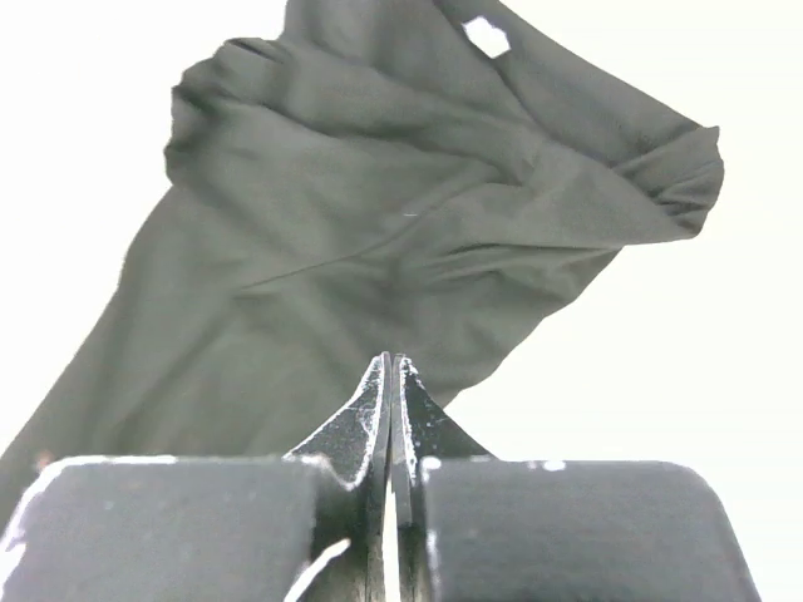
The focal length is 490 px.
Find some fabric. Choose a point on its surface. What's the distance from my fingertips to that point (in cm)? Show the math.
Where the fingertips would meet: pixel (392, 370), depth: about 14.9 cm
Fabric: pixel (399, 191), depth: about 26.2 cm
Ahead = object depth - fingertip depth = 26.2 - 14.9 = 11.3 cm
Right of the fingertips: about 0.2 cm
Down from the fingertips: about -8.0 cm
Distance = sqrt(ahead^2 + right^2 + down^2) = sqrt(11.3^2 + 0.2^2 + (-8.0)^2) = 13.8 cm
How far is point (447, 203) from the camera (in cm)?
25.8
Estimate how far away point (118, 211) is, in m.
0.286
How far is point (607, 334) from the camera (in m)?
0.245
